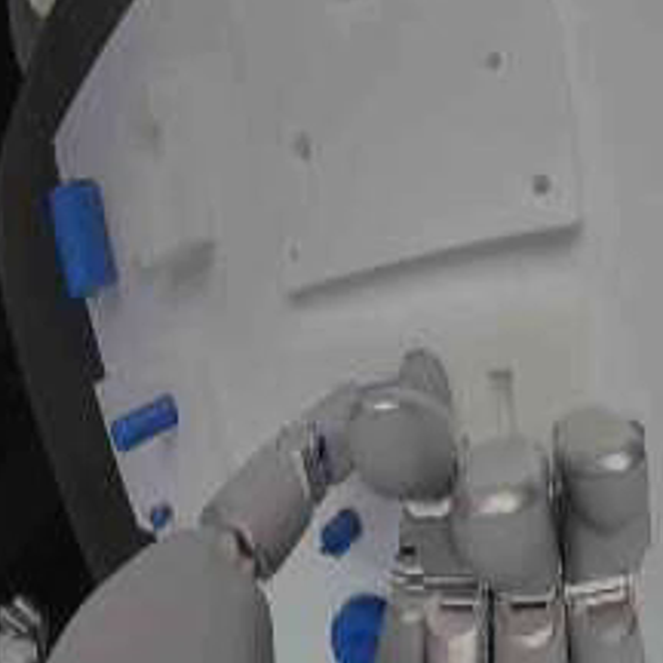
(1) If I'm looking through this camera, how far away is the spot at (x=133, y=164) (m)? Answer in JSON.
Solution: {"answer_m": 0.209}
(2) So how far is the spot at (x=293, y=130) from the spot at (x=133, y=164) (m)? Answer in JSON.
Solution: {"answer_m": 0.103}
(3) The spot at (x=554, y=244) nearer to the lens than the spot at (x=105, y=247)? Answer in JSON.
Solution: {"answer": true}
